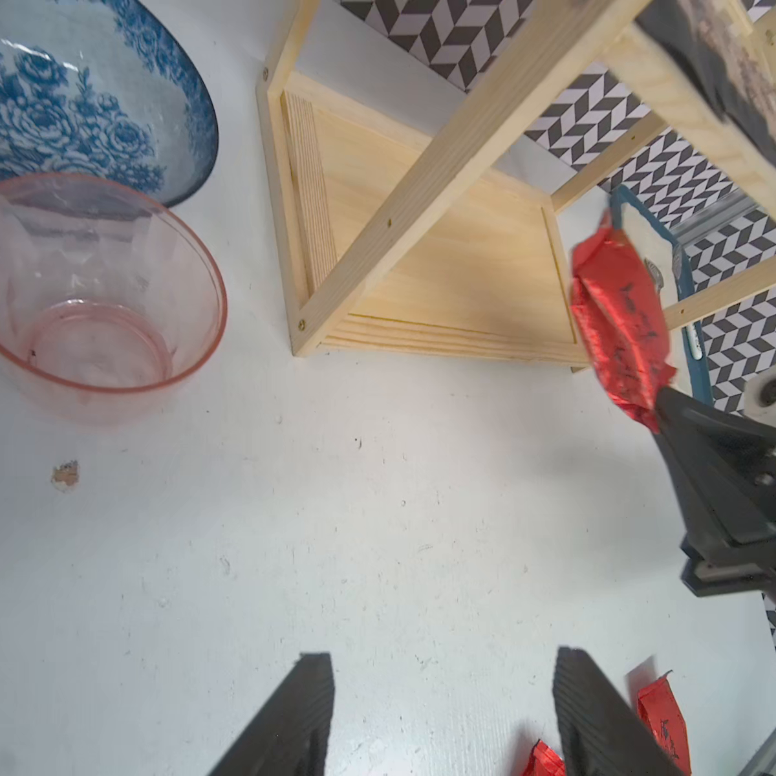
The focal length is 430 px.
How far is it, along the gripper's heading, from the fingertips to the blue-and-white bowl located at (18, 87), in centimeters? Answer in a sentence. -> The blue-and-white bowl located at (18, 87) lies ahead of the gripper tips, along the gripper axis, by 17.7cm.
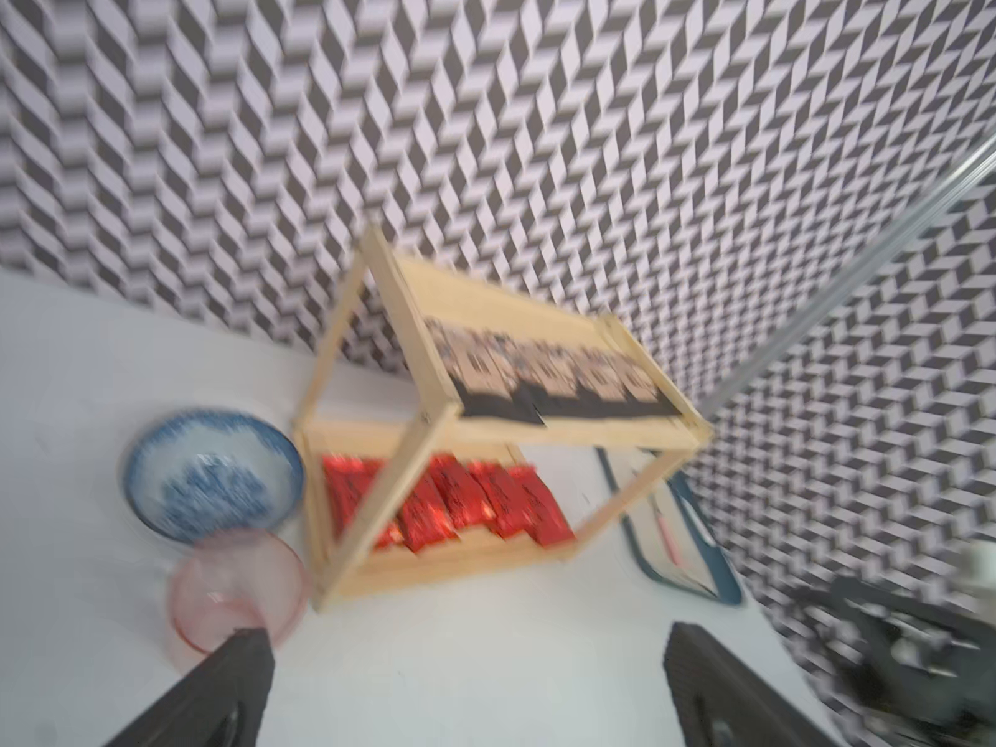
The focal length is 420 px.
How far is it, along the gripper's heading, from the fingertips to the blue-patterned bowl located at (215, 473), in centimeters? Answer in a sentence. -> The blue-patterned bowl located at (215, 473) lies ahead of the gripper tips, along the gripper axis, by 22.8cm.
